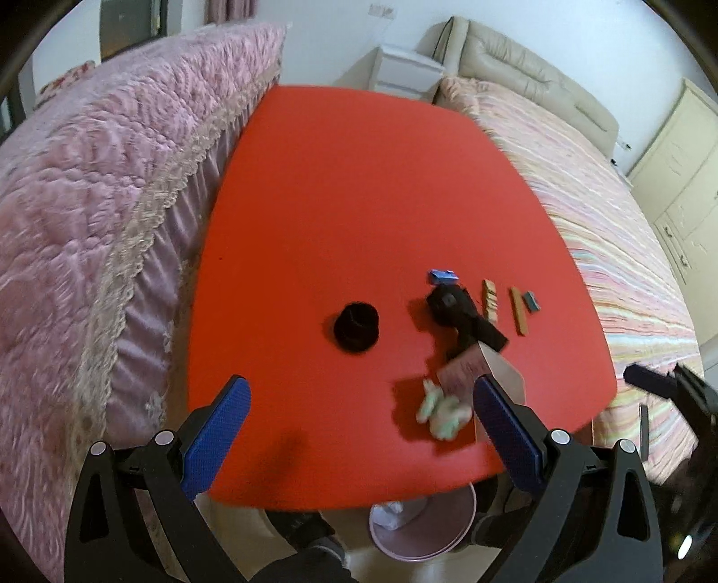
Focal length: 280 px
> Can you measure the spot at pixel x=501, y=463 to the card near x=467, y=372?
Looks like 10.4 cm.
> Please determine whether the wad near x=442, y=411 is closer to the camera than the spot at pixel x=410, y=175. Answer yes or no.
yes
> Can you tell how far the card near x=467, y=372 is from the camera?
Around 18.5 cm.
